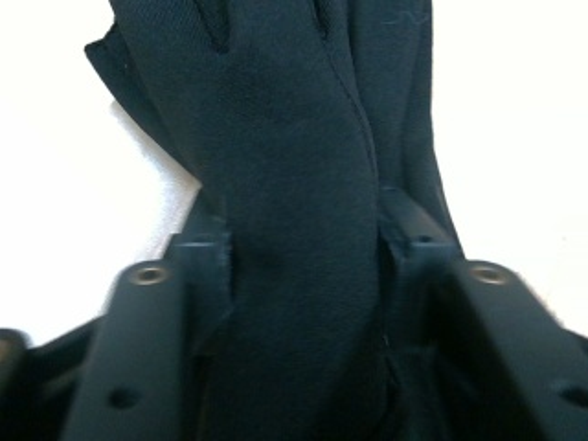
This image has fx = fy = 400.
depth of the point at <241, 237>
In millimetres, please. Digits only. 93
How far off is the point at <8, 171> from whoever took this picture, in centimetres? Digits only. 11.0
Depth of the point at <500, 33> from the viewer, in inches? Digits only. 6.2
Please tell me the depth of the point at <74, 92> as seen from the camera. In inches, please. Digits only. 4.4
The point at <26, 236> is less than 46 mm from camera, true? no
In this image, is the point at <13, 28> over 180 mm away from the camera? no
